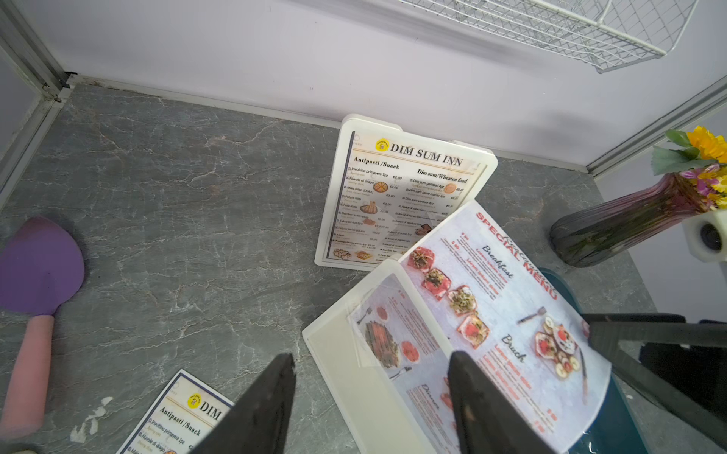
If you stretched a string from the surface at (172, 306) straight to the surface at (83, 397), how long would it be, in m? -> Roughly 0.10 m in a straight line.
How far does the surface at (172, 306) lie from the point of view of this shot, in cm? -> 31 cm.
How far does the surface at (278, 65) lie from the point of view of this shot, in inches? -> 17 in, roughly.
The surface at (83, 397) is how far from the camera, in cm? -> 26 cm from the camera.
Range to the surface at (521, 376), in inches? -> It's roughly 6 in from the lens.
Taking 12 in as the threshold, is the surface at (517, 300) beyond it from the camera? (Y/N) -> N
